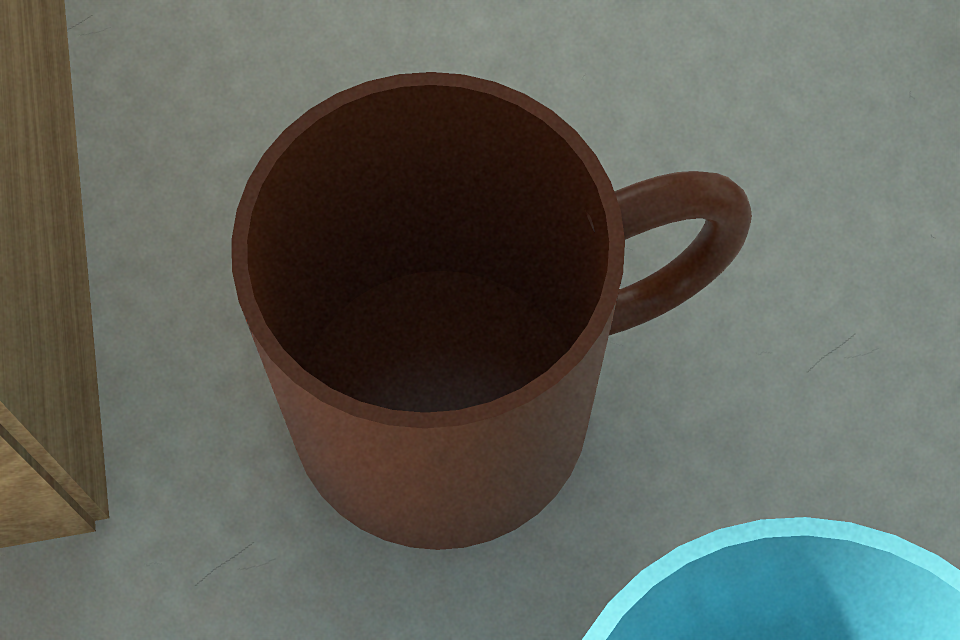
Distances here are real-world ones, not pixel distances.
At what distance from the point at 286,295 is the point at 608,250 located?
82 mm

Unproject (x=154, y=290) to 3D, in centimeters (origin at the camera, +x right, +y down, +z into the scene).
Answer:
(-8.4, -0.8, 37.1)

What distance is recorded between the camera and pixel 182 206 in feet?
1.25

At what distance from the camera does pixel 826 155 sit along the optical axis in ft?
1.27

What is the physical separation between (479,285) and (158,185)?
0.09 m

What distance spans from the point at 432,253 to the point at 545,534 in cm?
7.5

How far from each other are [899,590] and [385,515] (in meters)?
0.12

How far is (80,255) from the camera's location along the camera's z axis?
367 millimetres

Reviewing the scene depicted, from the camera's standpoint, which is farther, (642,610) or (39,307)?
(39,307)

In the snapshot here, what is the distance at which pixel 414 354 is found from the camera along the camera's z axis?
36.1cm

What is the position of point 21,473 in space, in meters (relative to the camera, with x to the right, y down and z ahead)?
(-0.096, 0.032, 0.300)

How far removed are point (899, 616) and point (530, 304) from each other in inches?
5.68

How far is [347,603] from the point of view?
34.1 cm

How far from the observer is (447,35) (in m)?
0.40

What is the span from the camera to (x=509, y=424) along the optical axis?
268 mm

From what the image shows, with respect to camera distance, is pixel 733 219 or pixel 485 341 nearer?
pixel 733 219

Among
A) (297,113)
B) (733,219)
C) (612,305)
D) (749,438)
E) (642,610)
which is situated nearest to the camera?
(642,610)

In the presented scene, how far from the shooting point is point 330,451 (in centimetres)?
29.3

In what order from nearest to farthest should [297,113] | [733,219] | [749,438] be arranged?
[733,219] → [749,438] → [297,113]

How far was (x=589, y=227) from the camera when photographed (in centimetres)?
29.5

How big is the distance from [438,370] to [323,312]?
32 millimetres

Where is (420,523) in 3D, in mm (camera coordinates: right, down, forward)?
(-13, 46, 323)

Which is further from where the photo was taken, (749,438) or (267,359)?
(749,438)
